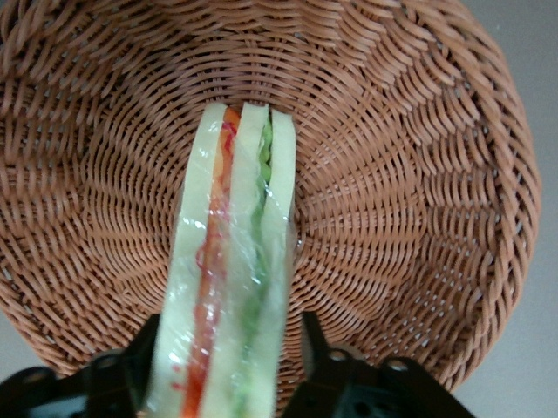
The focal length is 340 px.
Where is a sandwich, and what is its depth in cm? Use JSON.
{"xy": [221, 328], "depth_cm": 12.7}
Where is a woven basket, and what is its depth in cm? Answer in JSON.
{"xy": [419, 186], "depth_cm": 19.6}
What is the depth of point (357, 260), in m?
0.21
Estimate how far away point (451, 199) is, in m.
0.18
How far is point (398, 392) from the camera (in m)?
0.10
